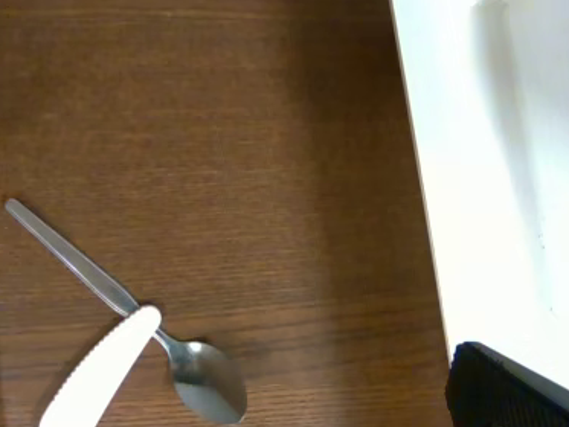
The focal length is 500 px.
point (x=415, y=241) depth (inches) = 10
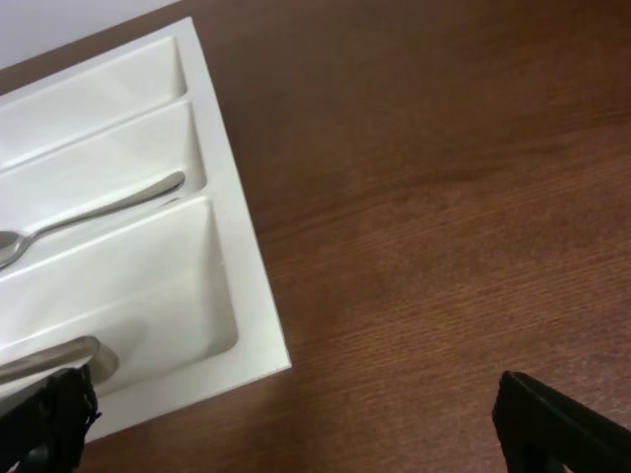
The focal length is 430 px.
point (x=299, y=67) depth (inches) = 15
